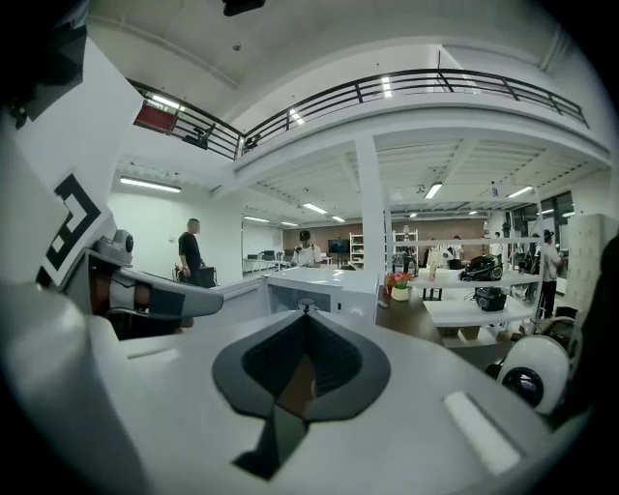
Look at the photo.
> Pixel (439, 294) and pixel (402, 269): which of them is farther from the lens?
Pixel (439, 294) sits farther back.
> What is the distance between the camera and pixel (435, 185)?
Roughly 6.8 feet.
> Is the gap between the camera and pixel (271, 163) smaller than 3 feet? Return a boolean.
False
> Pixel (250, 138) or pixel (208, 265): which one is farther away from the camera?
That's pixel (208, 265).
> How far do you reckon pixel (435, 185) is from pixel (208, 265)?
approx 16.9 feet
